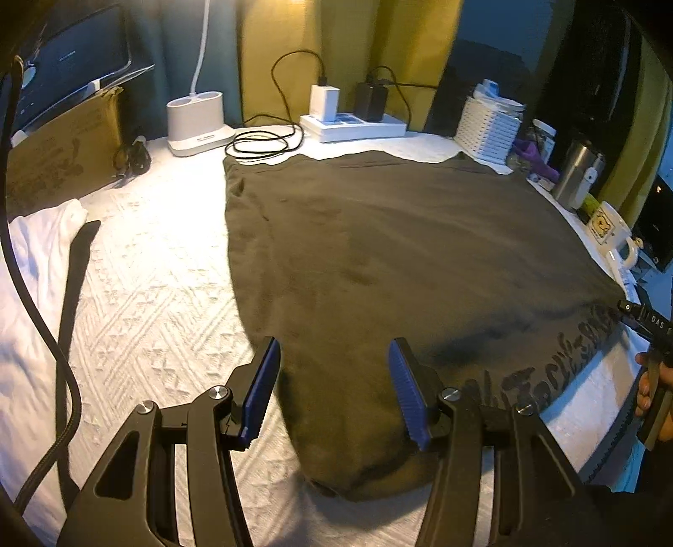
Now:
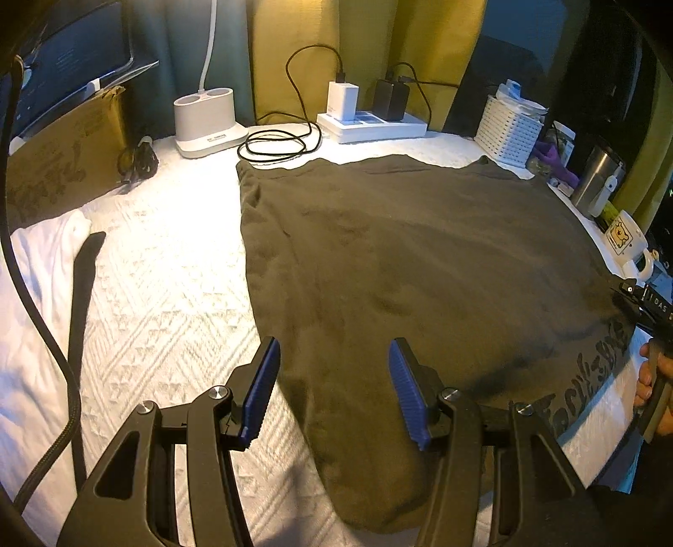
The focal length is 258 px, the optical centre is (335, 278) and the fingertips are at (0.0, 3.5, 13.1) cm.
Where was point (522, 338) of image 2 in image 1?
[494, 310]
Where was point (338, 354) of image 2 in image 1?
[309, 320]
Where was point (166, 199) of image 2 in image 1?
[158, 191]
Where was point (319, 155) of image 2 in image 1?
[300, 152]
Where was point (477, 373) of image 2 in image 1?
[446, 339]
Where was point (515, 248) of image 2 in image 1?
[487, 231]
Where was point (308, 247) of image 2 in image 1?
[285, 229]
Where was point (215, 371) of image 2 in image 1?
[195, 337]
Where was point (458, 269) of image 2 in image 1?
[427, 247]
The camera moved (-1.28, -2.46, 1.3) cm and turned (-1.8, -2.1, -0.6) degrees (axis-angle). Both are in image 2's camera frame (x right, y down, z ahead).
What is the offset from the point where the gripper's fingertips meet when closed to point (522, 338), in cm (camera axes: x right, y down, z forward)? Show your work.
Same point in image 1: (494, 310)
Lens distortion: too large to triangulate
Estimated depth ~ 15.4 cm
Right of the camera ~ 14.2 cm
Down from the camera ~ 4.5 cm
From the fingertips = (right, down, depth) - fingertips = (14.2, 4.5, 15.4) - (0.0, 3.5, 13.1) = (14.2, 1.0, 2.3) cm
Between the fingers? no
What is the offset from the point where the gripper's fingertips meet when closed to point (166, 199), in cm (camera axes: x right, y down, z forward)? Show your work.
Same point in image 1: (158, 191)
Lens distortion: too large to triangulate
Estimated depth ~ 22.7 cm
Right of the camera ~ -18.4 cm
Down from the camera ~ -8.6 cm
From the fingertips = (right, down, depth) - fingertips = (-18.4, -8.6, 22.7) - (0.0, 3.5, 13.1) = (-18.4, -12.1, 9.6) cm
Between the fingers? no
